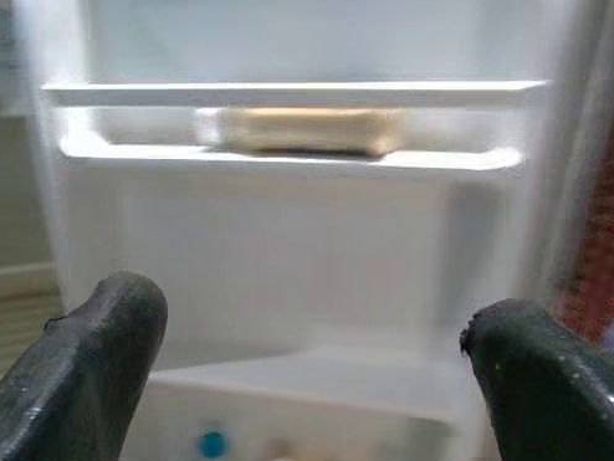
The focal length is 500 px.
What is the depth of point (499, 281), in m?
0.345
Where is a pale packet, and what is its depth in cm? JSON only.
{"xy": [300, 129], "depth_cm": 34.2}
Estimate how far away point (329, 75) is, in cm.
37.3
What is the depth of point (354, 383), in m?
0.460
